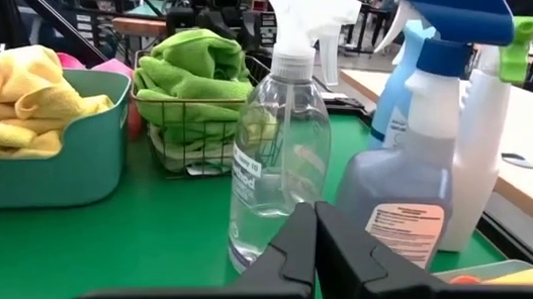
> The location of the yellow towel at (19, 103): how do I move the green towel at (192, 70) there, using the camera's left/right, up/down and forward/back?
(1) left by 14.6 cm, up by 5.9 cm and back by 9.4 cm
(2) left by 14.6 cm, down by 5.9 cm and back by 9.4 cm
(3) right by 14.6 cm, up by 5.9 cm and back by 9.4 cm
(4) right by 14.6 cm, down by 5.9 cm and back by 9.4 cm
2
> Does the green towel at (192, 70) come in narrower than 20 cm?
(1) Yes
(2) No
1
